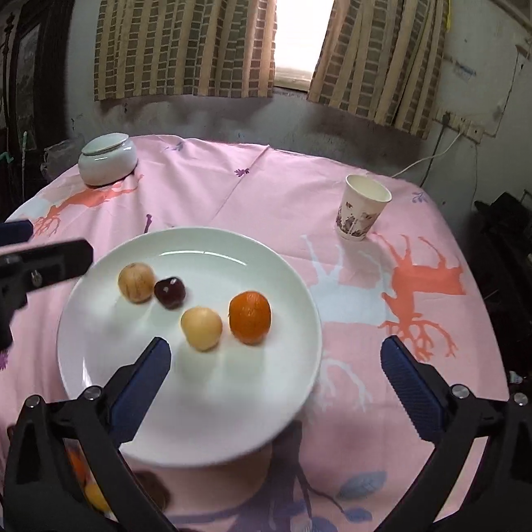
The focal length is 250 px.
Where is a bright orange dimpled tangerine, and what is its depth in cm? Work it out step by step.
Pixel: (249, 311)
Opposite edges: (250, 291), (250, 344)
Span in the image = 344 - 291 = 53 px
Actual span: about 4.8 cm
Depth = focal length * actual span / span in the image = 250 * 4.8 / 53 = 22.6 cm
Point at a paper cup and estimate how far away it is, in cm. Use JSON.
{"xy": [365, 198], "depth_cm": 31.1}
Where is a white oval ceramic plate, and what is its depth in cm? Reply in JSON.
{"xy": [222, 401], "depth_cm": 18.7}
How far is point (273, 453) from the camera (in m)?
0.165
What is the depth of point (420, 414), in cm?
6.7
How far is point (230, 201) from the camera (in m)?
0.401
